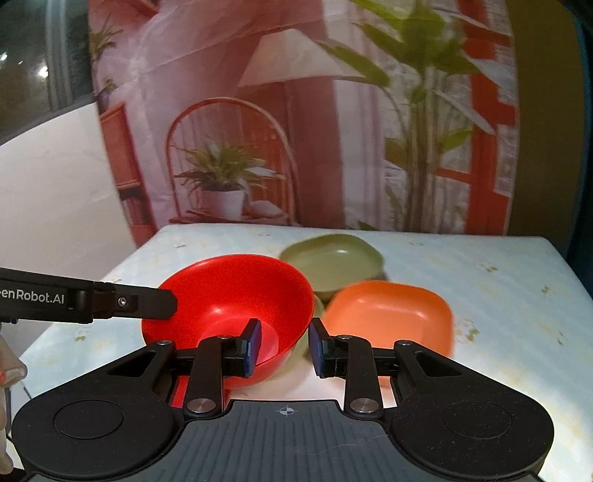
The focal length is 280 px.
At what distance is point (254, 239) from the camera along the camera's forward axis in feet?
1.917

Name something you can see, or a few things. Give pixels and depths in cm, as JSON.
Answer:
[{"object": "orange dish", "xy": [389, 315], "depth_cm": 33.0}, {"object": "white wall", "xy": [55, 185], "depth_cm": 78.4}, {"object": "red bowl", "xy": [230, 292], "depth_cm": 19.0}]

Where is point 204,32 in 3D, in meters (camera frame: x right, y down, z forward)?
(-0.205, -0.568, 0.497)

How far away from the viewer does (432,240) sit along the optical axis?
0.491 m

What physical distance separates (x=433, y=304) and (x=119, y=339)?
1.473ft

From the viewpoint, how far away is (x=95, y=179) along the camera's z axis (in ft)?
2.974

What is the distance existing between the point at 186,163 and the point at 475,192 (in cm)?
75.0

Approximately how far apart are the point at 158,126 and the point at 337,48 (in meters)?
0.552

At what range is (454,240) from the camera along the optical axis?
0.482m

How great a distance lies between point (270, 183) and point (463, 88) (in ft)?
1.664

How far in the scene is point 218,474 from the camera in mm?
38

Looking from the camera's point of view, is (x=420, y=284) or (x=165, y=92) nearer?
(x=420, y=284)

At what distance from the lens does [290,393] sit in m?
0.267

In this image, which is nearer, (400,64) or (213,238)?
(400,64)

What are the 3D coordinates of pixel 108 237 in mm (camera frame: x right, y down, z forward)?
(-761, -98, 1012)

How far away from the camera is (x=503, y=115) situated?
37.2 centimetres

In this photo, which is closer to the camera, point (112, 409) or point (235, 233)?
point (112, 409)

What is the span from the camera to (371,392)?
2.44 inches
